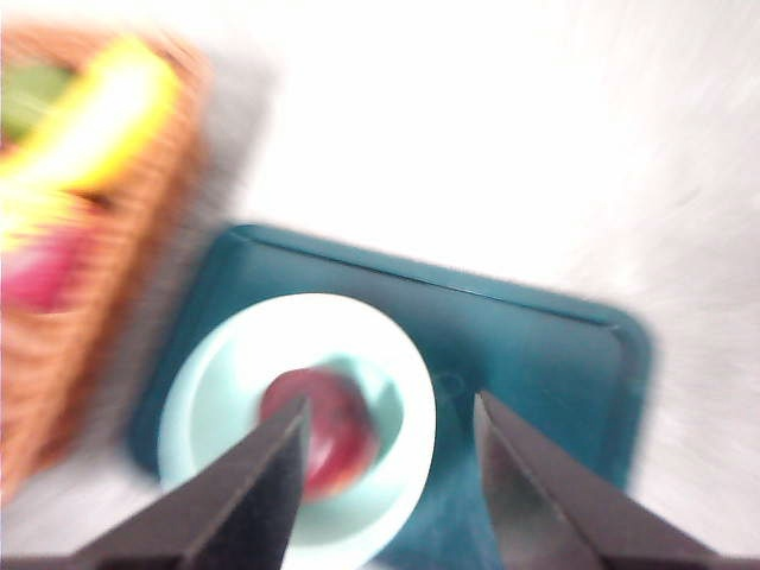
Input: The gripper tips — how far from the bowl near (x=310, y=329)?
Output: Roughly 156 millimetres
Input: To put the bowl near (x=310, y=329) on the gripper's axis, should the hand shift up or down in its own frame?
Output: Down
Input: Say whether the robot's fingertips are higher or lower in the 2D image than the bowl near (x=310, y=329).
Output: Lower
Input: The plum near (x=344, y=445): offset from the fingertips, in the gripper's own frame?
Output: Left 21 millimetres, down 82 millimetres and forward 93 millimetres
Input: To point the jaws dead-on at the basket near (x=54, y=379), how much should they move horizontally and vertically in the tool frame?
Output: Left 169 millimetres and down 71 millimetres
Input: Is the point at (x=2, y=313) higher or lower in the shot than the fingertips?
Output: Higher
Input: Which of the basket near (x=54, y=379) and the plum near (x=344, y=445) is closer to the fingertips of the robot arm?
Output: The plum
